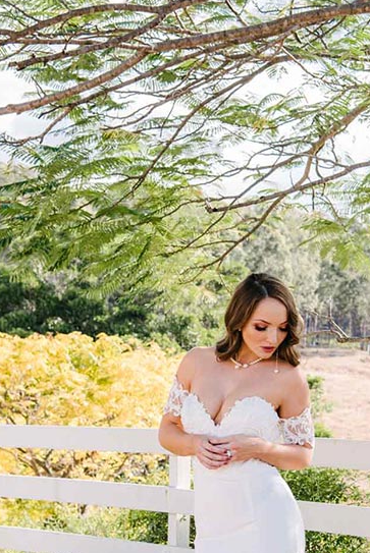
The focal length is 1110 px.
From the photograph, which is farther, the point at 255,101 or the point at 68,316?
the point at 68,316

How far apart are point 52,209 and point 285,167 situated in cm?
138

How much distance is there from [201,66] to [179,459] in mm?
3106

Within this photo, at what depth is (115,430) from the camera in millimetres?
7837

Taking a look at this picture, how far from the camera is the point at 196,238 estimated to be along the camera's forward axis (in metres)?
6.22

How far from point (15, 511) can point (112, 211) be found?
997 centimetres

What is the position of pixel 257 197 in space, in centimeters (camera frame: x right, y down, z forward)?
(40, -44, 618)

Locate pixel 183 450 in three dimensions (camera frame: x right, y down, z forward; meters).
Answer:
(-0.01, 0.68, 4.30)

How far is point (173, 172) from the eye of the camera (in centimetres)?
596

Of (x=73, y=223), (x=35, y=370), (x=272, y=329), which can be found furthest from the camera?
(x=35, y=370)

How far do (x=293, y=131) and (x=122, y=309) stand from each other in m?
19.4

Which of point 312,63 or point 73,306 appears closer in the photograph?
point 312,63

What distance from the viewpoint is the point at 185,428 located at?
14.1ft

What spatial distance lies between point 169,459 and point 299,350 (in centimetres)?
341

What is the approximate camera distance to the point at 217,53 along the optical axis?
18.5 feet

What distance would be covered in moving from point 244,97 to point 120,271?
117 cm

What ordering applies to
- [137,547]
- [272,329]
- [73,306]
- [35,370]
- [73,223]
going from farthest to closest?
[73,306] > [35,370] > [137,547] > [73,223] > [272,329]

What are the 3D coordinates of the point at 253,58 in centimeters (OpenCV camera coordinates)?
(31, -99, 515)

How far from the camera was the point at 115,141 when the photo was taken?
5.80 m

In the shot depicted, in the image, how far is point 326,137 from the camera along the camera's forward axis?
569 cm

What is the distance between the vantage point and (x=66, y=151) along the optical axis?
5.55 m

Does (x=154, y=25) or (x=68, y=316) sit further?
(x=68, y=316)

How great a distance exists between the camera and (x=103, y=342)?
14.9m
